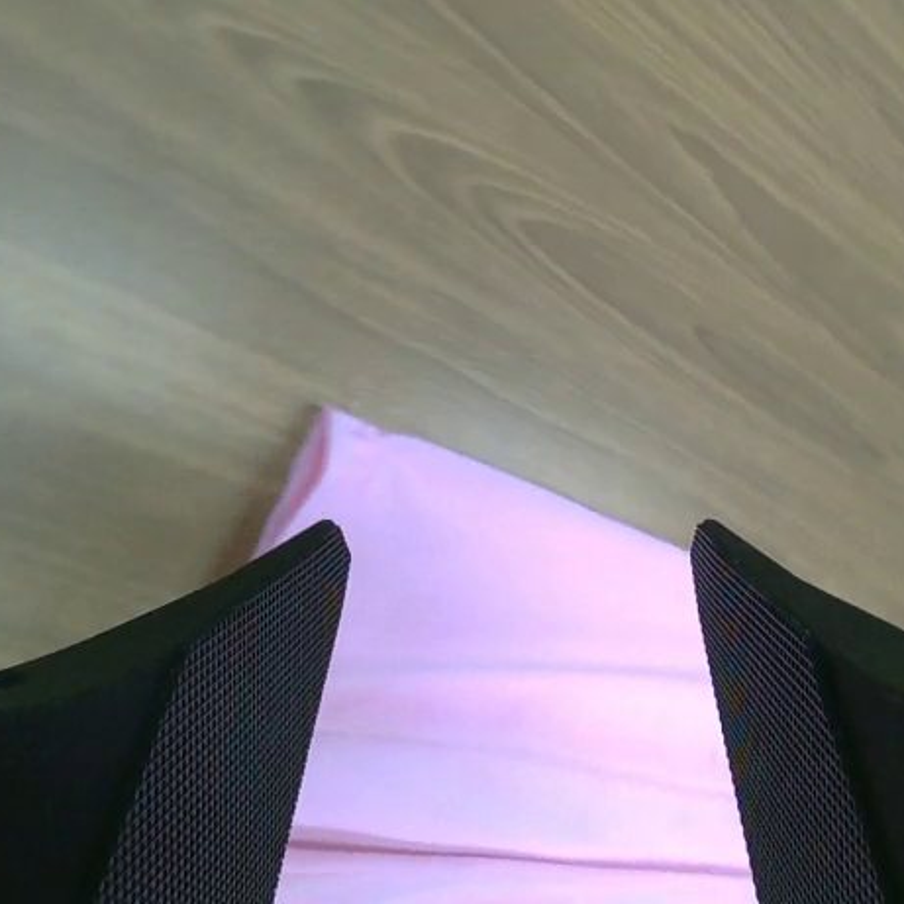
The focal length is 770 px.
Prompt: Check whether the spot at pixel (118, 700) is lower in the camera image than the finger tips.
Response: yes

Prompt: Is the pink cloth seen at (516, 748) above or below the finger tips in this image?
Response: below

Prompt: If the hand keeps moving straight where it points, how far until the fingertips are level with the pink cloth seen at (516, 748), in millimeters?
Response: about 18 millimeters

